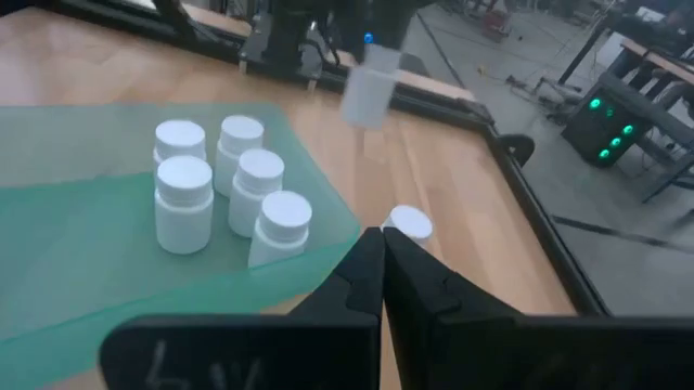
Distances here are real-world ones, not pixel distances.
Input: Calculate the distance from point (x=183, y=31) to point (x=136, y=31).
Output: Close to 6.9 cm.
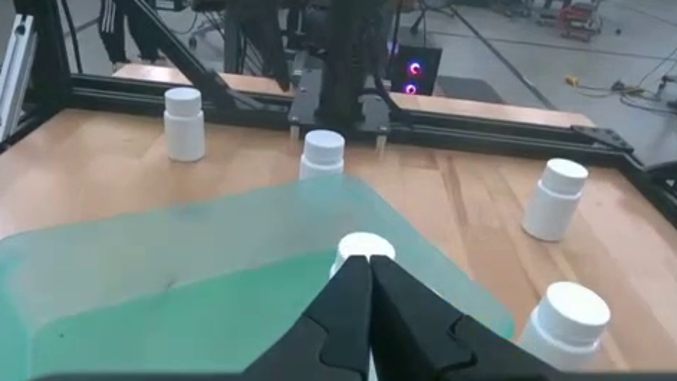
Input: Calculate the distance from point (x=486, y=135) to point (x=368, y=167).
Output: Close to 17.9 cm.
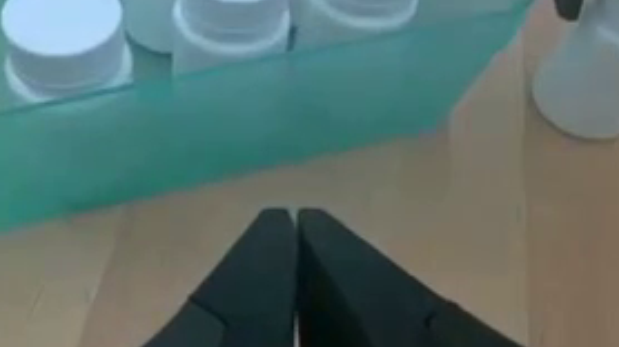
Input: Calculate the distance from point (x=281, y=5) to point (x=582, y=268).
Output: Close to 13.9 cm.
